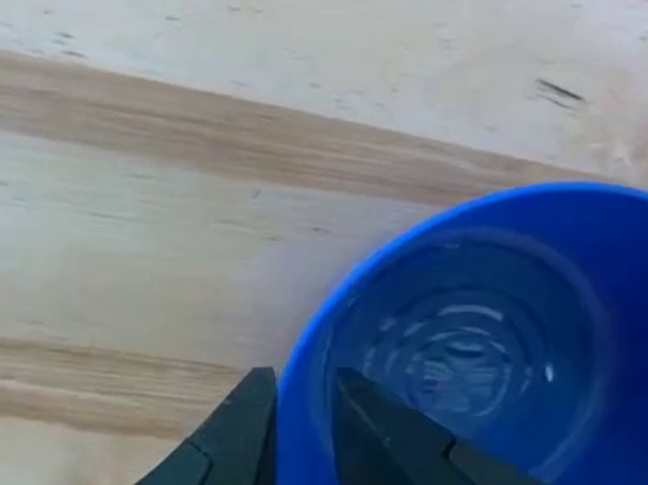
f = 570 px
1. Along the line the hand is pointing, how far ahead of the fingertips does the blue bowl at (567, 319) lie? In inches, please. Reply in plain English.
The approach-axis offset between the TCP and the blue bowl at (567, 319) is 1.9 inches.
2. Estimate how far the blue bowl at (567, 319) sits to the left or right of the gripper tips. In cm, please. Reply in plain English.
Taken left-right from the claw, the blue bowl at (567, 319) is located 7.4 centimeters right.
